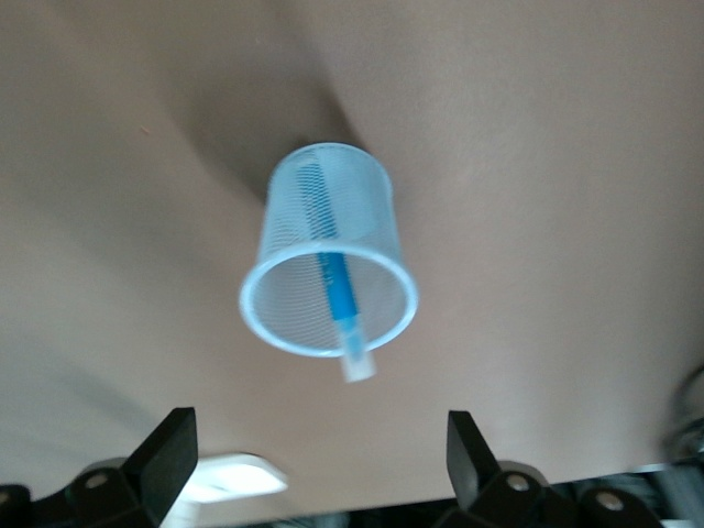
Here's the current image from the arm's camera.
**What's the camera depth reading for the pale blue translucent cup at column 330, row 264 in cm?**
~23 cm

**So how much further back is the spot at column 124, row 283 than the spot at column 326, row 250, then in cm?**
~15 cm

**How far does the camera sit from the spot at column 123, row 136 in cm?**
~25 cm

